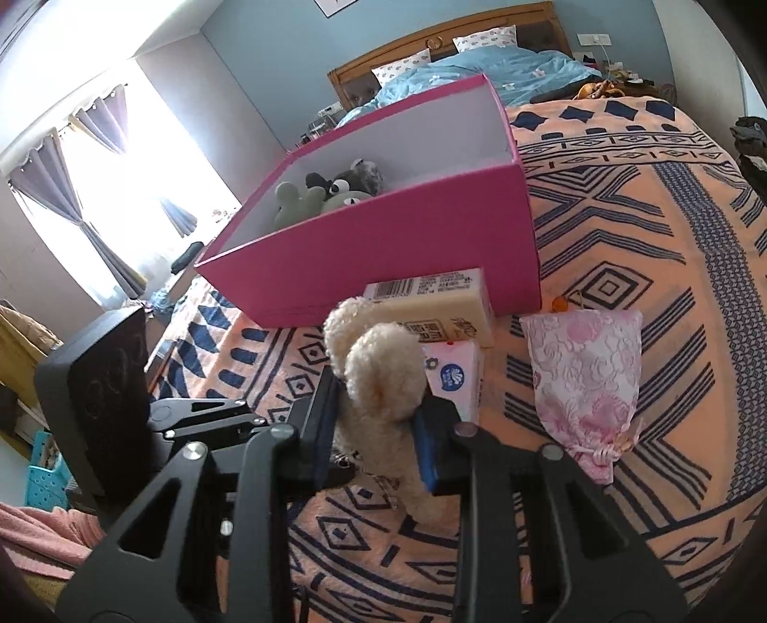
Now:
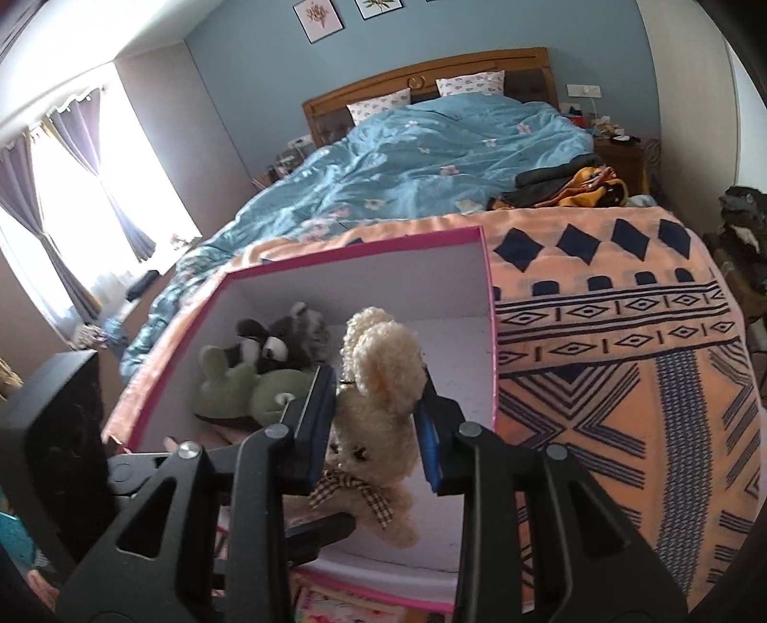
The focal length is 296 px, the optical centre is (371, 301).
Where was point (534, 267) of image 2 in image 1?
[541, 127]
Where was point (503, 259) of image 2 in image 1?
[517, 127]
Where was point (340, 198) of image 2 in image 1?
hidden
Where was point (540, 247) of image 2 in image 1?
[546, 118]
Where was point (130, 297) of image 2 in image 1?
[174, 270]
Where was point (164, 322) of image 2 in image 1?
hidden
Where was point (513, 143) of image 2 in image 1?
[530, 84]
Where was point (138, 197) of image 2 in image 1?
[176, 177]
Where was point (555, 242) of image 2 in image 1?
[558, 115]
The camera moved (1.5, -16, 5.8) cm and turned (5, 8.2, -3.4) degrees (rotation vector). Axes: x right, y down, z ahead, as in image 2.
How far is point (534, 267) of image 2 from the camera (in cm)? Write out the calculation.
Same point in image 1: (541, 127)
Lens distortion: too large to triangulate
Depth by eye ≈ 29.7 cm
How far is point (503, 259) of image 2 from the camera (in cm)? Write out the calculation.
Same point in image 1: (517, 127)
Lens distortion: too large to triangulate
Depth by eye ≈ 32.4 cm
